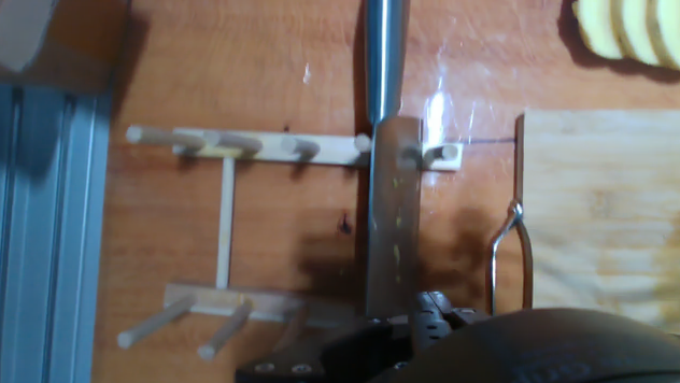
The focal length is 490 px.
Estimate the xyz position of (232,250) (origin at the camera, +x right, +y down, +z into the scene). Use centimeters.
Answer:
(-8.2, 4.5, 37.5)

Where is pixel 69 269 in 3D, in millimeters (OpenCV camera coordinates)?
(-215, 62, 391)

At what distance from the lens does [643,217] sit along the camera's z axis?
32.7cm

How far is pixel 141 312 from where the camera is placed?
1.262ft

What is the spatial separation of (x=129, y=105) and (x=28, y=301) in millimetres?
179

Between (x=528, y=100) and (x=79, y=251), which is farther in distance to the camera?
(x=79, y=251)

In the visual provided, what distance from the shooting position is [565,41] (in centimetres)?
34.7

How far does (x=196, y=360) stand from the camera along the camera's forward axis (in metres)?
0.380

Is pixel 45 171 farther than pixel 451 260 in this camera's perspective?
Yes

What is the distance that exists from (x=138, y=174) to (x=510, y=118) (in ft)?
0.935

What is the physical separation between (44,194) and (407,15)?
313 millimetres

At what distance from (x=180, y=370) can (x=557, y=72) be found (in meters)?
0.360

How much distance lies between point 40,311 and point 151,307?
0.307ft

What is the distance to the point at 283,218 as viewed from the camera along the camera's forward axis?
1.216ft

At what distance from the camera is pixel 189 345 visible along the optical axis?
14.97 inches

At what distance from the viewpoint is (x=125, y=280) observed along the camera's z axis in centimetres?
38.5

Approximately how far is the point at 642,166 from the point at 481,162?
0.104 m

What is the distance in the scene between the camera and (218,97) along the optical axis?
1.229 feet

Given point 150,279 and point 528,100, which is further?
point 150,279

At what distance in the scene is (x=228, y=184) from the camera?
37.3cm

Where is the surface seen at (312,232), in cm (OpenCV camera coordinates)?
(-2.1, 3.1, 36.8)
